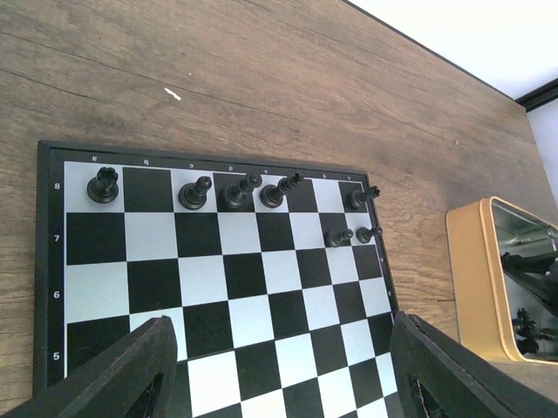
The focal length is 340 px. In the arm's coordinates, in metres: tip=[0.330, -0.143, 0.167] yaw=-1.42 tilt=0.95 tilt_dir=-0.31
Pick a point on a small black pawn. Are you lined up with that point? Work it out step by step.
Small black pawn: pixel (272, 195)
Where the gripper would land if lowered vertically: (156, 344)
Error right in the picture ~ 0.067 m
Error up in the picture ~ 0.108 m
Picture right, in the arm's axes = (cos(yaw), sin(yaw)) = (cos(-1.42), sin(-1.42)) = (0.150, -0.989)
Picture up, in the arm's axes = (-sin(yaw), cos(yaw)) = (0.989, 0.150)
Move = error right * picture right + error up * picture up = 0.067 * (0.150, -0.989) + 0.108 * (0.989, 0.150) = (0.117, -0.050) m
Target = tip + move = (0.330, -0.143) + (0.117, -0.050) = (0.447, -0.193) m
Distance to move = sqrt(0.117**2 + (-0.050)**2) = 0.127 m
Lined up (within 0.02 m)? 0.127 >= 0.02, so no
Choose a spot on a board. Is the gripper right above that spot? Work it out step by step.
Board: pixel (282, 317)
Where the gripper would land if lowered vertically: (156, 344)
Error right in the picture ~ 0.085 m
Error up in the picture ~ 0.018 m
Picture right, in the arm's axes = (cos(yaw), sin(yaw)) = (cos(-1.42), sin(-1.42)) = (0.150, -0.989)
Picture up, in the arm's axes = (-sin(yaw), cos(yaw)) = (0.989, 0.150)
Move = error right * picture right + error up * picture up = 0.085 * (0.150, -0.989) + 0.018 * (0.989, 0.150) = (0.031, -0.081) m
Target = tip + move = (0.330, -0.143) + (0.031, -0.081) = (0.361, -0.224) m
Distance to move = sqrt(0.031**2 + (-0.081)**2) = 0.087 m
Lined up (within 0.02 m)? 0.087 >= 0.02, so no
